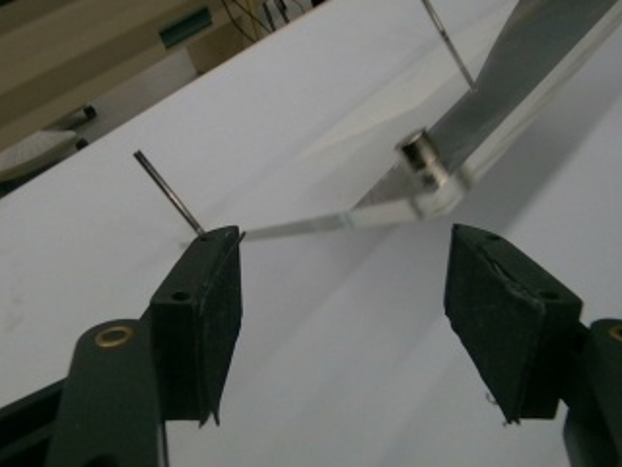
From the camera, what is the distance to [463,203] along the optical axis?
0.259 meters

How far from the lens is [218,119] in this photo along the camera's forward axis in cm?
40.7

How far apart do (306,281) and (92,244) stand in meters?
0.178

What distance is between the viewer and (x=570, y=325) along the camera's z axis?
0.232 ft

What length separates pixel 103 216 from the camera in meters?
0.334

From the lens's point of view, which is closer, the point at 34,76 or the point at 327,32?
the point at 327,32

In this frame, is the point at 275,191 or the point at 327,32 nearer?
the point at 275,191

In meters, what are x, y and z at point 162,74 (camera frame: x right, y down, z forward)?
(-0.773, -0.822, 2.153)

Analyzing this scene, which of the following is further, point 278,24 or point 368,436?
point 278,24

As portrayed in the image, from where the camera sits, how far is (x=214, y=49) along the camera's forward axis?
6.118 ft

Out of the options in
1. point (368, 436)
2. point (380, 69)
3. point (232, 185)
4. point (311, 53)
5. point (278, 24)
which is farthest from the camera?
point (278, 24)

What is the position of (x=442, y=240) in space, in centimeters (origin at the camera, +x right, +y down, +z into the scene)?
(7.4, 0.4, 24.2)

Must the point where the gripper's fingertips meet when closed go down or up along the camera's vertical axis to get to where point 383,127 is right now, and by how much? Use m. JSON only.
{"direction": "up", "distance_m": 0.090}

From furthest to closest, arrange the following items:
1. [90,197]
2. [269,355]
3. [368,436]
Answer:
1. [90,197]
2. [269,355]
3. [368,436]

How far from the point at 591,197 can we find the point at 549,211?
26 mm

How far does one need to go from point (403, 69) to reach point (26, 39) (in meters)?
1.222

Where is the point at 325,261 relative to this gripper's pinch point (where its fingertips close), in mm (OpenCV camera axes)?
(1, 10, 136)

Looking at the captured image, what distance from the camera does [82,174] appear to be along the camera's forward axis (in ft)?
1.280

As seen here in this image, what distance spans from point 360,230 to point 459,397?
0.370 feet

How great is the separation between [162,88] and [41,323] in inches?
79.01

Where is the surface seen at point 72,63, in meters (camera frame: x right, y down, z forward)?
(-0.726, -0.518, 1.251)

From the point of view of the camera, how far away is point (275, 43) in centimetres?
51.3

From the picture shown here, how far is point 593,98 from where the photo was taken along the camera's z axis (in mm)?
304

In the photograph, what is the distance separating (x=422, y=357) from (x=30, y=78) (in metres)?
1.407

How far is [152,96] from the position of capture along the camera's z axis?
78.67 inches

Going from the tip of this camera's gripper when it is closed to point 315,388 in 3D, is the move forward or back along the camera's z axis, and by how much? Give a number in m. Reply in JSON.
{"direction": "forward", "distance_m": 0.083}

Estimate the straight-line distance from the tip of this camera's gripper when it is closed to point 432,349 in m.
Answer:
0.109
